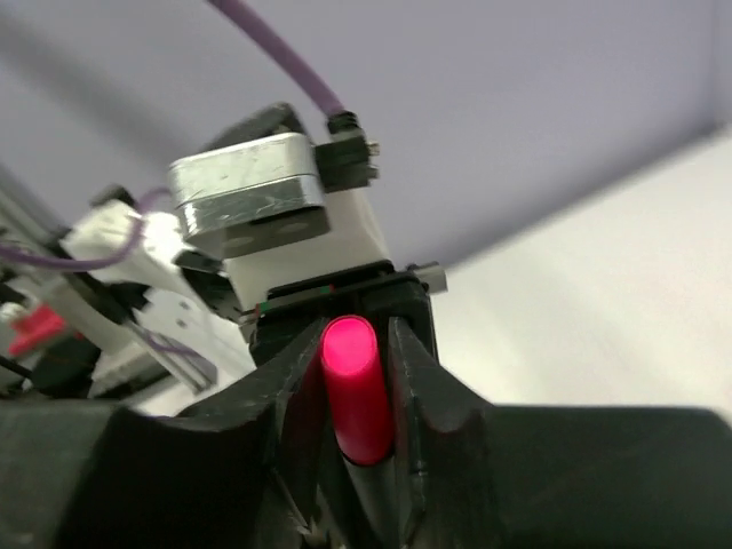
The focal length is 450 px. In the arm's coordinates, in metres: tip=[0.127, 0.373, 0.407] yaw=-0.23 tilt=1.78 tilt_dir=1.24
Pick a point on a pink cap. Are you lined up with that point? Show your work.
Pink cap: at (349, 353)
Spot straight below the gripper: (358, 328)
Gap right in the image ~ 0.006 m
Gap up in the image ~ -0.025 m
Image right, in the arm's axes = (cos(yaw), sin(yaw)) = (cos(-0.23), sin(-0.23)) = (0.974, -0.228)
Image up, in the arm's axes = (-sin(yaw), cos(yaw)) = (0.228, 0.974)
Move = gap right * image right + gap up * image up = 0.006 * (0.974, -0.228) + (-0.025) * (0.228, 0.974) = (0.000, -0.026) m
Target = tip + move = (0.127, 0.373) + (0.000, -0.026) = (0.127, 0.347) m
Length of the move = sqrt(0.000**2 + (-0.026)**2) = 0.026 m
Lined up (within 0.02 m)? 0.026 >= 0.02, so no
